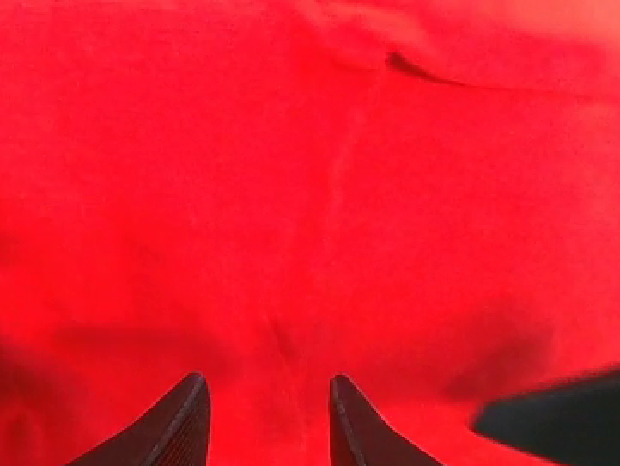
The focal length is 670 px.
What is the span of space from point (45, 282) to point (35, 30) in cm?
5.5

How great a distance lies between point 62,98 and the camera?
15.0 centimetres

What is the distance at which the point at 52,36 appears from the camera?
146 millimetres

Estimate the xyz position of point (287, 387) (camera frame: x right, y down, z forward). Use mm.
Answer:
(-7, 46, 198)

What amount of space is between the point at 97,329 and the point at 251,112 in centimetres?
6.6

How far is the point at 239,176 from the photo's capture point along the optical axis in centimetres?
17.5

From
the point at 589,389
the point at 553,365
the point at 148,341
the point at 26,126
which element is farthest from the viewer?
the point at 553,365

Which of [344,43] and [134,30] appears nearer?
[134,30]

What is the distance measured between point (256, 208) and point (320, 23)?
4.9 centimetres

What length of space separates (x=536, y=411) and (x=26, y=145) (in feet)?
0.522

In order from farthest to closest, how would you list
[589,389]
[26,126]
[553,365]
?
[553,365] → [589,389] → [26,126]

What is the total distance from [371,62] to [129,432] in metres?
0.120

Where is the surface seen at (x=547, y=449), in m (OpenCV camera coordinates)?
(0.074, 0.068, 0.206)

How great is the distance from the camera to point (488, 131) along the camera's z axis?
0.697 feet

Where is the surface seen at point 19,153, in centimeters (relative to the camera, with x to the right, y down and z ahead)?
(-6.4, -1.7, 14.8)

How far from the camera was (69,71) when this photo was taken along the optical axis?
149mm

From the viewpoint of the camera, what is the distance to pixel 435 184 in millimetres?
207

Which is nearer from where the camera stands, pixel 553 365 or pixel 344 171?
pixel 344 171

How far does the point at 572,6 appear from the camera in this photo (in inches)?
8.45

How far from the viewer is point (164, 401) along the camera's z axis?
12.5 cm

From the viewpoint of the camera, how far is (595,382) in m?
0.193

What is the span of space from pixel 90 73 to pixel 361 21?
0.069 m

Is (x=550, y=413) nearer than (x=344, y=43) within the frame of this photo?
No
